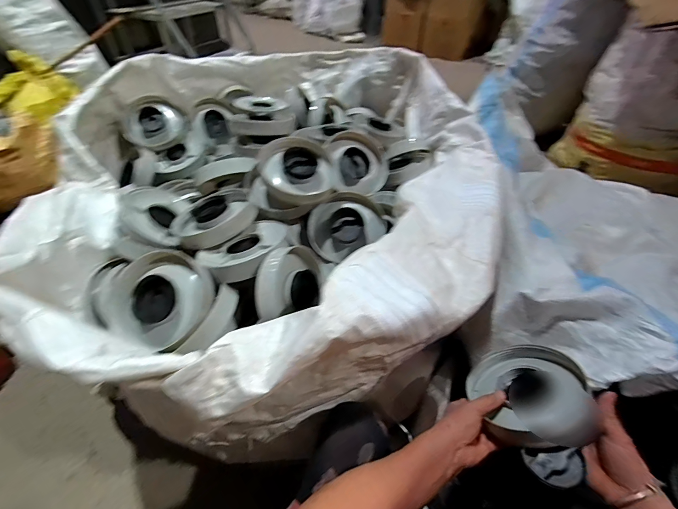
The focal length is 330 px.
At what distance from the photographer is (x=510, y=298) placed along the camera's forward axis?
0.621 meters

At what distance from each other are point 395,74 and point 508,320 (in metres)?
1.027

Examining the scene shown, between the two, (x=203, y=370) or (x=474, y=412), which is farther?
(x=474, y=412)

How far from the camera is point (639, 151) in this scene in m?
1.376

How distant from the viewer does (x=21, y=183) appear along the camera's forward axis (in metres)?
1.352

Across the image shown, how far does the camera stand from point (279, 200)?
67.7 centimetres

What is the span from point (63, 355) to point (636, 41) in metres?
2.203

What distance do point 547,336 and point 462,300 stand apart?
0.894ft

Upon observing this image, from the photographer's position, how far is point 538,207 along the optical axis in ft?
2.831

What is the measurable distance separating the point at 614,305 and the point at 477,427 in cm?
33.1

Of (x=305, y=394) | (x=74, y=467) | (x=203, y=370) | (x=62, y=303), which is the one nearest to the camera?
(x=203, y=370)

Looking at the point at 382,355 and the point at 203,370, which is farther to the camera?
the point at 382,355

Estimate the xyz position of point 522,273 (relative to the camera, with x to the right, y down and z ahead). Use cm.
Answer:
(33.9, 3.5, 61.5)

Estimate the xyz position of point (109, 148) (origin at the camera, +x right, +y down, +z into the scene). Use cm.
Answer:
(-65.6, -30.2, 94.6)

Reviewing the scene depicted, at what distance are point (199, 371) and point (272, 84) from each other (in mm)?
1344

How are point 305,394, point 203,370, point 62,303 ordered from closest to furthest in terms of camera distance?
point 203,370 → point 305,394 → point 62,303

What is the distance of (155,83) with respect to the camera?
105.5 cm

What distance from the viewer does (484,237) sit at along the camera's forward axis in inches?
24.11

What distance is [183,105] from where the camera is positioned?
3.722 ft

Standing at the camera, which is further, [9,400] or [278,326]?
[9,400]

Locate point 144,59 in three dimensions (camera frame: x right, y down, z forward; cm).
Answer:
(-59.6, -60.0, 101.7)

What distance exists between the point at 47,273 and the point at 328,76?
1.147 meters

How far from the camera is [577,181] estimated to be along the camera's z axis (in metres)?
1.004
